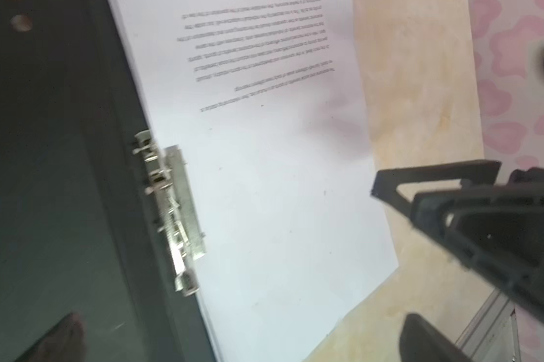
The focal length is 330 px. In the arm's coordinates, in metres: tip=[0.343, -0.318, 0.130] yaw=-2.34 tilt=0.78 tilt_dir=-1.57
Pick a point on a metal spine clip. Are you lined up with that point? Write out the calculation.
Metal spine clip: pixel (172, 217)
Going straight down, the gripper lands at: (118, 247)
Error right in the image ≈ 0.033 m
Error up in the image ≈ 0.013 m
Image right, in the arm's axes = (cos(yaw), sin(yaw)) = (cos(-2.34), sin(-2.34)) = (-0.696, -0.718)
Image up, in the arm's axes = (-sin(yaw), cos(yaw)) = (0.718, -0.696)
Move = error right · image right + error up · image up = 0.033 · (-0.696, -0.718) + 0.013 · (0.718, -0.696) = (-0.014, -0.033) m
Goal = tip + move = (0.343, -0.318) + (-0.014, -0.033) = (0.329, -0.351) m
Distance to move = √((-0.014)² + (-0.033)²) = 0.036 m
Lined up (within 0.02 m)? 0.036 ≥ 0.02, so no
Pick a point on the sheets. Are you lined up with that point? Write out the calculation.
Sheets: pixel (264, 181)
Going straight down, the gripper lands at: (118, 247)
Error right in the image ≈ 0.109 m
Error up in the image ≈ 0.031 m
Image right, in the arm's axes = (cos(yaw), sin(yaw)) = (cos(-2.34), sin(-2.34)) = (-0.696, -0.718)
Image up, in the arm's axes = (-sin(yaw), cos(yaw)) = (0.718, -0.696)
Move = error right · image right + error up · image up = 0.109 · (-0.696, -0.718) + 0.031 · (0.718, -0.696) = (-0.054, -0.100) m
Goal = tip + move = (0.343, -0.318) + (-0.054, -0.100) = (0.289, -0.418) m
Distance to move = √((-0.054)² + (-0.100)²) = 0.114 m
Lined up (within 0.02 m)? 0.114 ≥ 0.02, so no
